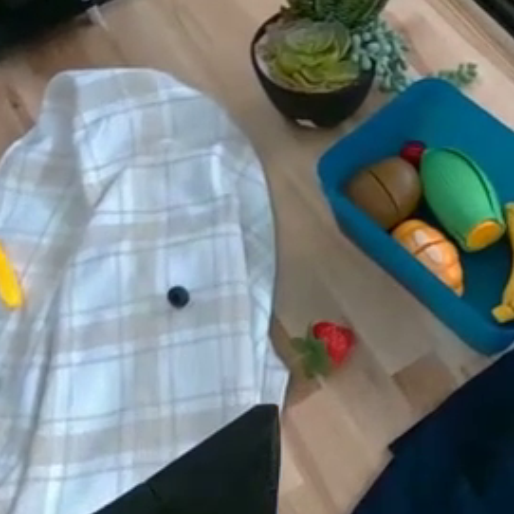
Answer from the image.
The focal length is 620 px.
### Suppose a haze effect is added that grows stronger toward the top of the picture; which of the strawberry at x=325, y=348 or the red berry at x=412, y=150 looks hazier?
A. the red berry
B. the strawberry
A

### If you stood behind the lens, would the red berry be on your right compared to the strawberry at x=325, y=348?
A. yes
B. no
A

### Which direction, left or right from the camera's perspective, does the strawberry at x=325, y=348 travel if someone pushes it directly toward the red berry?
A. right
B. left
A

